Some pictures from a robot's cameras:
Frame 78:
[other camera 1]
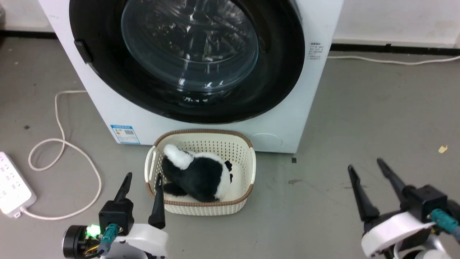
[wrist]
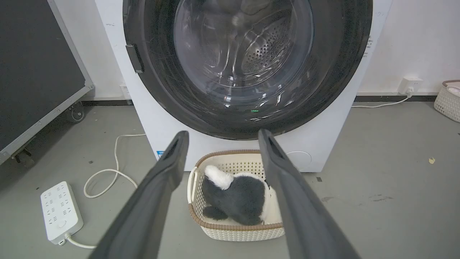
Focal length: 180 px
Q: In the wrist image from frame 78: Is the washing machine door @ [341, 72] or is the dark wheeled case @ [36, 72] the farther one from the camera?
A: The dark wheeled case.
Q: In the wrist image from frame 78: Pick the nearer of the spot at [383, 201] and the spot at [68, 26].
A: The spot at [383, 201].
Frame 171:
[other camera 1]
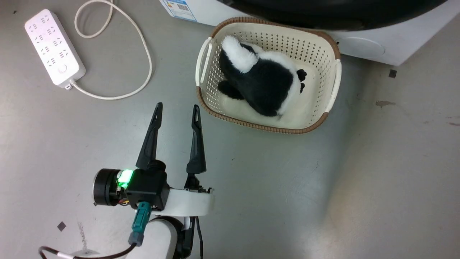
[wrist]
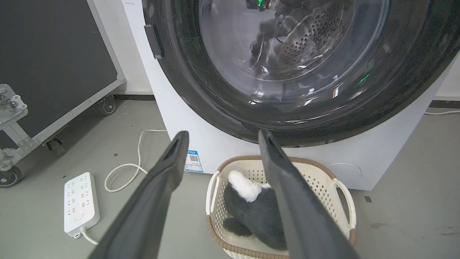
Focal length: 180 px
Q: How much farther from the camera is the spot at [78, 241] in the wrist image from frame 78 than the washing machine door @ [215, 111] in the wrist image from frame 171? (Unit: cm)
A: 12.7 cm.
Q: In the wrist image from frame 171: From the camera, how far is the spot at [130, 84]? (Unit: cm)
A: 115.3 cm.
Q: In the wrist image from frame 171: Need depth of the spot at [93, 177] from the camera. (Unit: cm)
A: 68.6 cm.
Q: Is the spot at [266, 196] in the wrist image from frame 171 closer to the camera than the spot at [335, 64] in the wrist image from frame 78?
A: No.
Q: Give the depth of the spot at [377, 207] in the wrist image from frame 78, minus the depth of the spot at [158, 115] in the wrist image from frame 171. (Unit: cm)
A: -46.4 cm.
